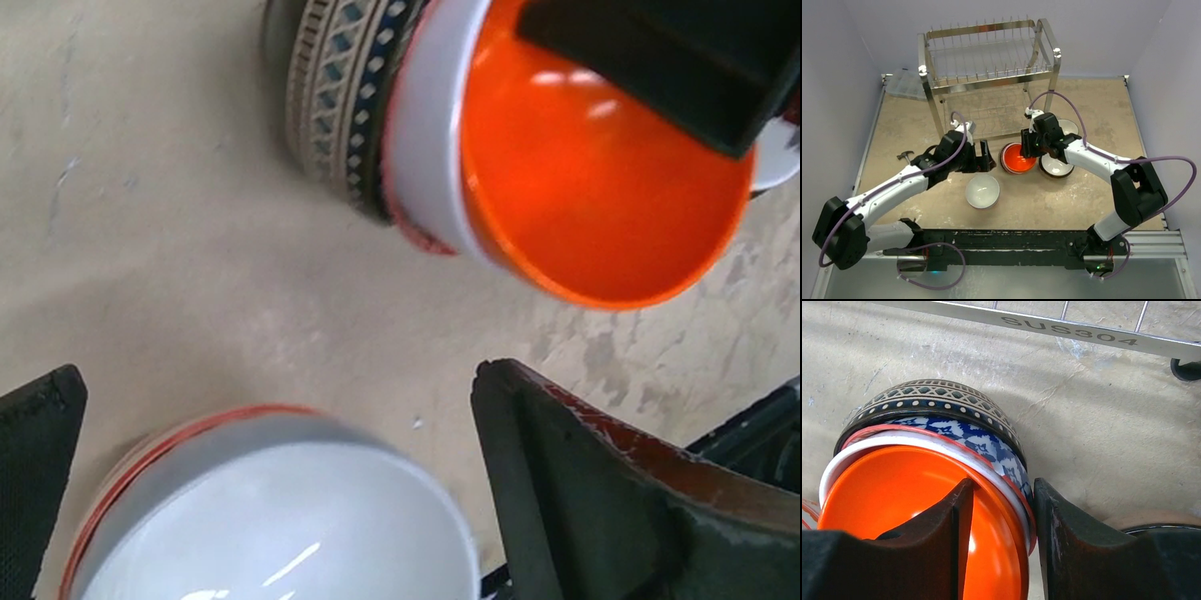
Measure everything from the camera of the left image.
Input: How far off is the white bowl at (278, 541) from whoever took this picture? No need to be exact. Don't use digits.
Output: One hundred eighty-five millimetres
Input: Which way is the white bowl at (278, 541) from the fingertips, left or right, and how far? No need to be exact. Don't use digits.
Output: Five millimetres left
